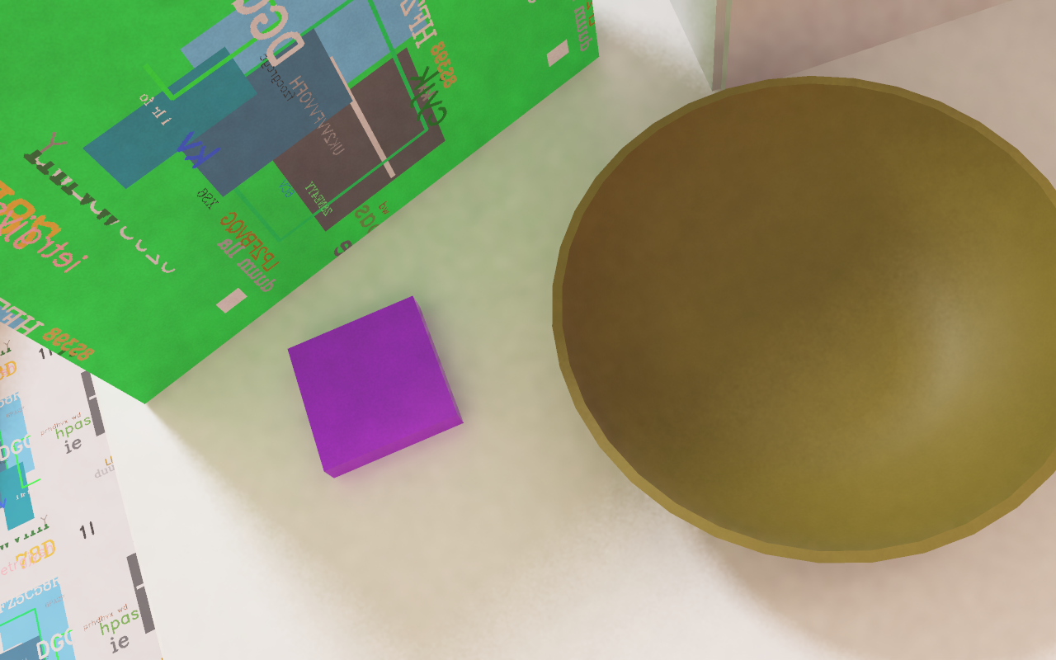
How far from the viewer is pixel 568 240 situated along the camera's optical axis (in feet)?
0.917

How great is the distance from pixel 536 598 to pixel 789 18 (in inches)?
8.26

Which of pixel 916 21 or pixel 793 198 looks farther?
pixel 916 21

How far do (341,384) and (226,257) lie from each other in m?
0.056

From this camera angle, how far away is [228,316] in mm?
323

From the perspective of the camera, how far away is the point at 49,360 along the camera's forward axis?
1.301m

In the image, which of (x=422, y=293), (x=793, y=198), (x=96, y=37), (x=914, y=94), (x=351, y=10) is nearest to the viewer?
(x=96, y=37)

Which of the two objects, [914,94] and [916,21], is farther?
[916,21]

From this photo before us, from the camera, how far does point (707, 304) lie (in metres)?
0.306

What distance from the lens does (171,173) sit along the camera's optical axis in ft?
0.853

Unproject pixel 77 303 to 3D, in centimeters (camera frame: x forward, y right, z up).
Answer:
(27.2, -13.4, 0.8)

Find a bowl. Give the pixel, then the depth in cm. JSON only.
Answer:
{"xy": [817, 318], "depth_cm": 29.8}

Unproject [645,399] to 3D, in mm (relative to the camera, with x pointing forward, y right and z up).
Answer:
(286, 37, -22)

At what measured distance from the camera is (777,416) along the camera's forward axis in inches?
11.33

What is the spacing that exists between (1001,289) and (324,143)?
0.703ft

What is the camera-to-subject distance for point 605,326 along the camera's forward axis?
0.951ft

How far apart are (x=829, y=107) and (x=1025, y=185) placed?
62 millimetres

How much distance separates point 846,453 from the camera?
0.917 feet
